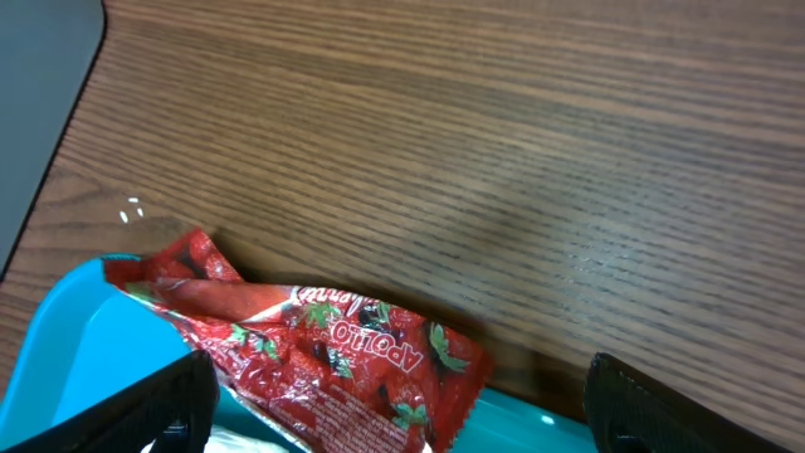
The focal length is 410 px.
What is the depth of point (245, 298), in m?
0.15
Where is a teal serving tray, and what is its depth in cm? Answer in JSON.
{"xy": [98, 344], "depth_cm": 19.0}
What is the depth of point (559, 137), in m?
0.15
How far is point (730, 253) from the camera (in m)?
0.13
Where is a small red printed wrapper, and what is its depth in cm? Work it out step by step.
Location: (356, 375)
Endpoints: (259, 416), (309, 287)
Apparent size = √((309 − 259)² + (416 − 287)²) = 138 px
Actual size ≈ 4.6 cm
Depth = focal length × actual size / apparent size = 410 × 4.6 / 138 = 13.7 cm
